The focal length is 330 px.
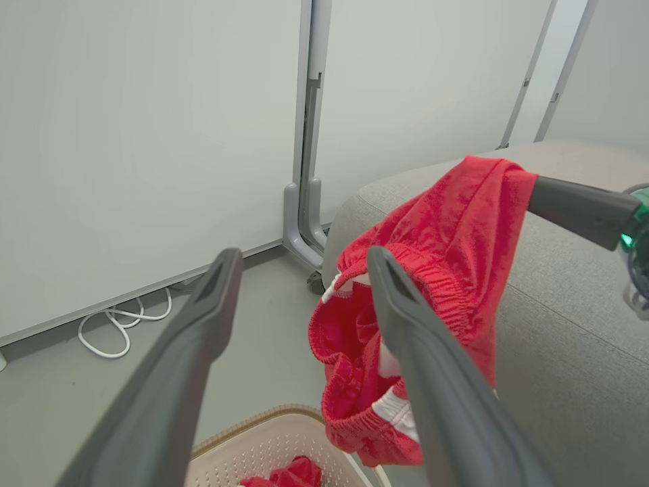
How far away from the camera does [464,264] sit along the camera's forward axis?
17.3cm

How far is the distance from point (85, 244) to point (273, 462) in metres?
0.500

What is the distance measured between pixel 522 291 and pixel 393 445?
288 mm

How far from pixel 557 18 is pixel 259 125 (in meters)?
1.262

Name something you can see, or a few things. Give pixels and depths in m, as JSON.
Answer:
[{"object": "hanging garment", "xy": [455, 237], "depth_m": 0.178}]

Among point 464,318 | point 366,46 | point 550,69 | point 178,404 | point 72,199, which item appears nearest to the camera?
point 178,404

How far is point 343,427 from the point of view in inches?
8.28

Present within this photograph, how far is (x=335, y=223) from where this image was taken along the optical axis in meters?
0.648

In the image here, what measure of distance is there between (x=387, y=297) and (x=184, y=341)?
0.157 ft

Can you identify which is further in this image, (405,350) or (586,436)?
(586,436)

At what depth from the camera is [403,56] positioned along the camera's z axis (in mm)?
873

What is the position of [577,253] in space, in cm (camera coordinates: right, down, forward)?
(32.8, 1.3, 43.1)

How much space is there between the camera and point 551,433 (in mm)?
381

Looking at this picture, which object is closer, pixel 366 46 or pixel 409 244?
pixel 409 244

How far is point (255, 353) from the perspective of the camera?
701 mm

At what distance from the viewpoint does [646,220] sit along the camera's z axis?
0.448 feet

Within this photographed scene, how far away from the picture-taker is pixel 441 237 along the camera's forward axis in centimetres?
18.6

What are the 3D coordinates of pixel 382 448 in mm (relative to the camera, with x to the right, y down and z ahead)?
(36, 126, 207)
